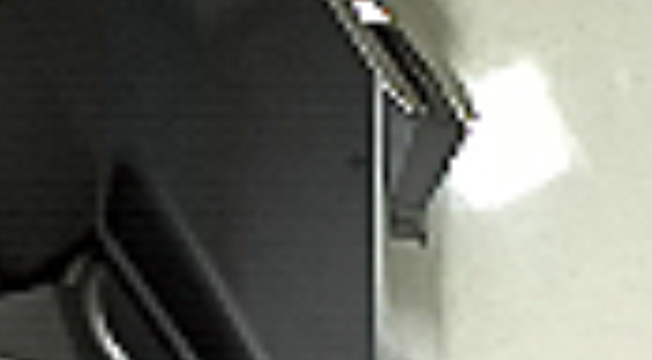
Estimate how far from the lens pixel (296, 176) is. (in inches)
Approximately 18.4 inches

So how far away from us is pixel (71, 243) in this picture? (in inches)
Approximately 22.3 inches

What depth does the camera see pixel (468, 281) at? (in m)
Approximately 0.785 meters

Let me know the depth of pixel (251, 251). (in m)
Approximately 0.487 meters

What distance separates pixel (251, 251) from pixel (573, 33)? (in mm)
Approximately 405 millimeters

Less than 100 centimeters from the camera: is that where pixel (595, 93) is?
Yes

